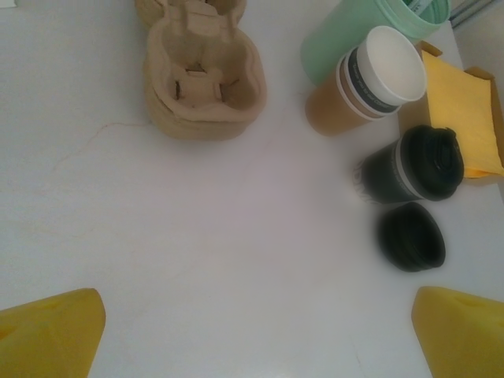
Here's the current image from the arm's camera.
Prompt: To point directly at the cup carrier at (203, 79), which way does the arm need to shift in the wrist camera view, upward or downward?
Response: up

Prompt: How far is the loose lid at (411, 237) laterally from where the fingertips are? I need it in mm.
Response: 195 millimetres right

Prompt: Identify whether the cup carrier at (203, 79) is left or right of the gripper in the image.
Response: left

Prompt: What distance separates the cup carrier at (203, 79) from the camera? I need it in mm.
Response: about 316 millimetres

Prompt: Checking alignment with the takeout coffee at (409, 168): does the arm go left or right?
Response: right

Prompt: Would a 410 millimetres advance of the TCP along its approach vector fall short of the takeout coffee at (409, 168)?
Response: no

